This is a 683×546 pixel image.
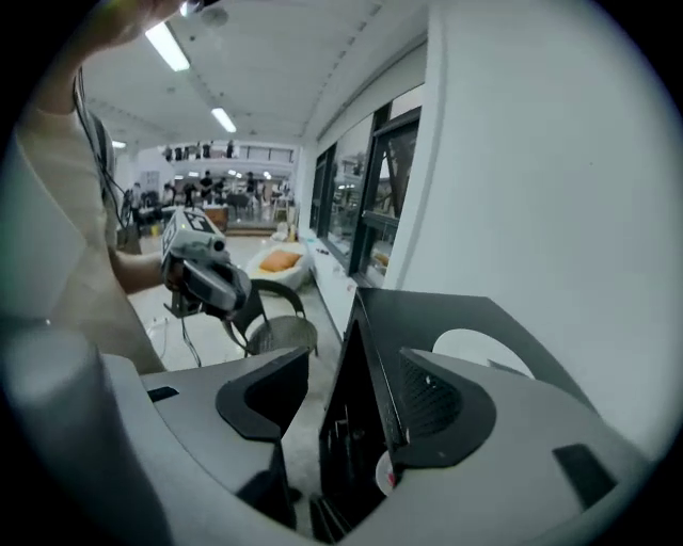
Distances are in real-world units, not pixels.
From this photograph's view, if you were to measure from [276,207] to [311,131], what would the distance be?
2.29 meters

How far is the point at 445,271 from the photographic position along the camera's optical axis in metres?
0.48

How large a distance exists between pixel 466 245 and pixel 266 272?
1891 mm

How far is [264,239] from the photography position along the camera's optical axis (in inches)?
145.96

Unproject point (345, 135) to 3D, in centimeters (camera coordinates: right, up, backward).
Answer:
(-6.1, 188.0, -185.0)

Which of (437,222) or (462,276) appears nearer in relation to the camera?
(462,276)

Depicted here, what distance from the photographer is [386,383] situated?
0.13m

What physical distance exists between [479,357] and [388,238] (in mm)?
1294

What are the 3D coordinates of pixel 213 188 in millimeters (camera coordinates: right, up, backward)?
(-3818, 2352, -3457)

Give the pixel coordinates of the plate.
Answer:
(384,471)

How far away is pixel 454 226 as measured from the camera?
44.4 cm

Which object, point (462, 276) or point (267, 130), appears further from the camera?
point (267, 130)

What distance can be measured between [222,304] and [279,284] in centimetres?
94.9

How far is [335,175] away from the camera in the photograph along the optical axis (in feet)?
7.93

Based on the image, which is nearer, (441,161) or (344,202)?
(441,161)

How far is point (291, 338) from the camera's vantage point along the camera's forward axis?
91.3 cm

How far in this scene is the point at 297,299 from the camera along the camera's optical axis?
3.549 ft

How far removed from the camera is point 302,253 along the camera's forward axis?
2.09 metres
